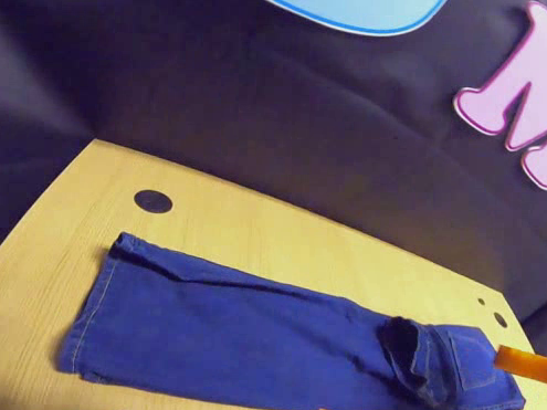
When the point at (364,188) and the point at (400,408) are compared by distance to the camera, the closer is the point at (400,408).
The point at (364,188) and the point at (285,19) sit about 32.3 cm from each other.
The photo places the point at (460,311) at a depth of 62.2 cm.
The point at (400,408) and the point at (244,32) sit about 52.7 cm from each other.
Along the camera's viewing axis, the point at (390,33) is 36.8 cm out.
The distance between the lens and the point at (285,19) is 35.7 cm.
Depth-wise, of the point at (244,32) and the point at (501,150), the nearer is the point at (244,32).
